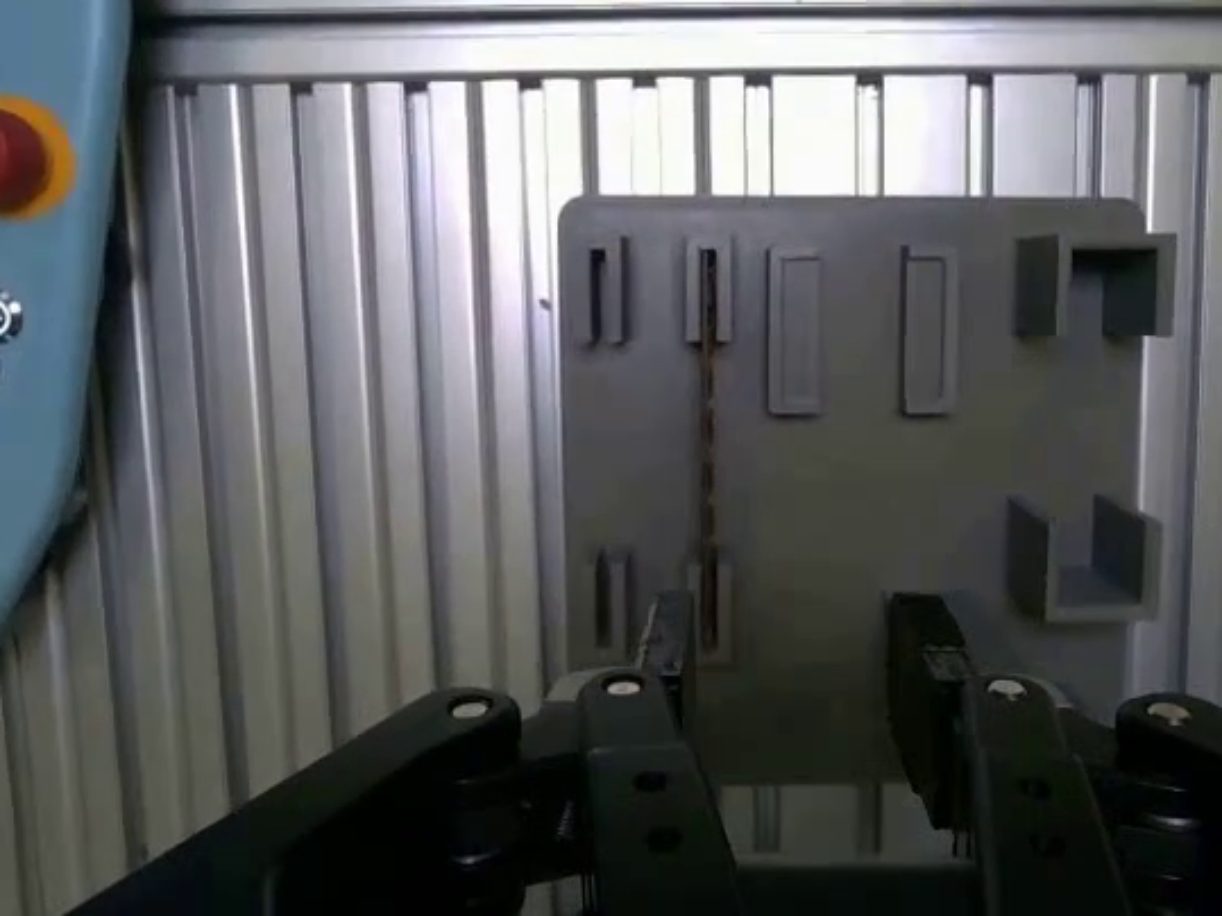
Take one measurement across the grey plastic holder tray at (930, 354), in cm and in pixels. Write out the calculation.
Real size ≈ 21.3 cm
Opposite edges: (867, 200), (867, 776)
Size in pixels = 776 - 200 = 576 px
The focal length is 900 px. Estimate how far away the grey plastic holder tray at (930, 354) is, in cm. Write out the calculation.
Depth = focal length * real size / size in pixels = 900 * 21.3 / 576 = 33.3 cm
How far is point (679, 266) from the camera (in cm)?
30.9
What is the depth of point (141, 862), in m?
0.335
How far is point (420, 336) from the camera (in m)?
0.320
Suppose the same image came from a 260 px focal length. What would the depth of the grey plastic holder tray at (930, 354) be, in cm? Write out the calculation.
Depth = focal length * real size / size in pixels = 260 * 21.3 / 576 = 9.6 cm
